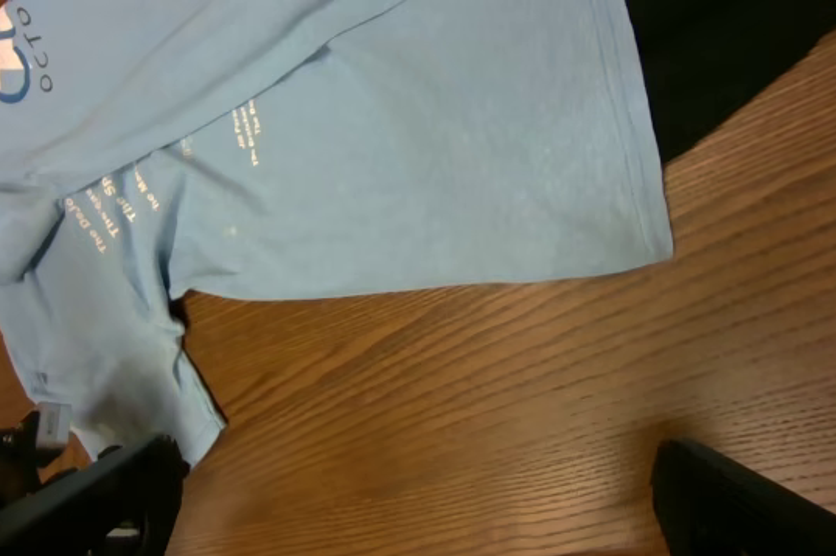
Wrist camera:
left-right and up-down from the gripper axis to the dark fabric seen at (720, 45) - Right by 5.4 inches, up by 2.9 inches
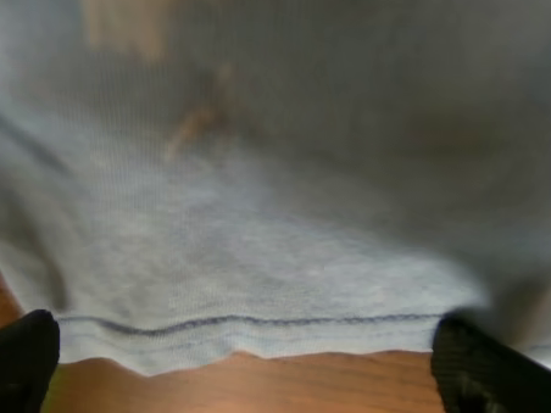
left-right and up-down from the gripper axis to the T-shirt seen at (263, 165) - Right by 0.2 inches, up by 1.7 inches
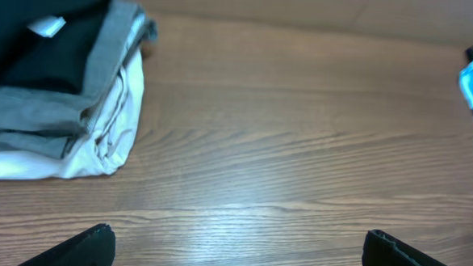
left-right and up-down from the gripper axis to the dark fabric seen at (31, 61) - Left by 8.7 inches, up by 1.3 inches
